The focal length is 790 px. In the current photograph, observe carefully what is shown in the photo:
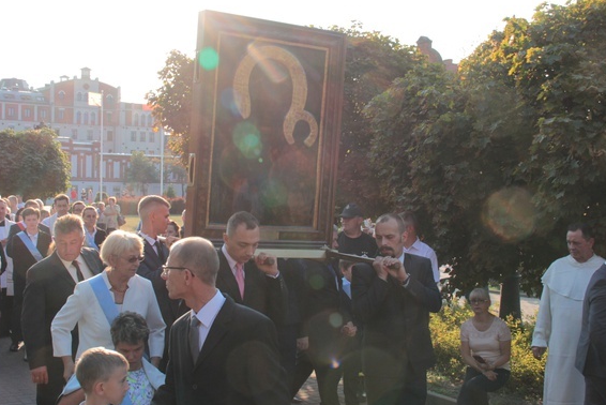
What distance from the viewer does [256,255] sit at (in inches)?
228

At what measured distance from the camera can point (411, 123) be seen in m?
10.2

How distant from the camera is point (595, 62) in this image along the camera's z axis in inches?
293

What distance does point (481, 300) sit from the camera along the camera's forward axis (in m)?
8.47

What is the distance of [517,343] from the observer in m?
10.9

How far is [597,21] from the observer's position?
7.99m

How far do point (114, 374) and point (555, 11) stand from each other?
639 centimetres

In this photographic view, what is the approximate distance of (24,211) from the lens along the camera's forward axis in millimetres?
10756

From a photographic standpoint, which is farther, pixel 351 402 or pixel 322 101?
pixel 351 402

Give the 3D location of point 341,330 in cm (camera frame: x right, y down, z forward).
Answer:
(40, 136, 837)

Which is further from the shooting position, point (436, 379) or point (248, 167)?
point (436, 379)

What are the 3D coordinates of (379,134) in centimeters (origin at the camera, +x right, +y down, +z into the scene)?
(103, -91, 1065)

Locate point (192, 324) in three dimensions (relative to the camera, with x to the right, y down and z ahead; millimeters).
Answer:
(-517, 566, 3659)

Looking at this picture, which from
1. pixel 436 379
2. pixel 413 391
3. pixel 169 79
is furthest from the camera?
pixel 169 79

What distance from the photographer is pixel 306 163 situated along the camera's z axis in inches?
236

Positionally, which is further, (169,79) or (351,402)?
(169,79)

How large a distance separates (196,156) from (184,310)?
115cm

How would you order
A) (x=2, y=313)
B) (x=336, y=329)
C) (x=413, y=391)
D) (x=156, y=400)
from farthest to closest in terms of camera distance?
(x=2, y=313), (x=336, y=329), (x=413, y=391), (x=156, y=400)

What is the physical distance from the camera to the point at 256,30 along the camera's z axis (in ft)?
18.5

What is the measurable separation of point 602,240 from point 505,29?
9.00 ft

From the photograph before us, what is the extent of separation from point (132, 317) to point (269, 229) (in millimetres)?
1360

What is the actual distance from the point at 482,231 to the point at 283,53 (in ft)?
14.2

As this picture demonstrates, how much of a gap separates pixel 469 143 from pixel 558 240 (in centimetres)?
146
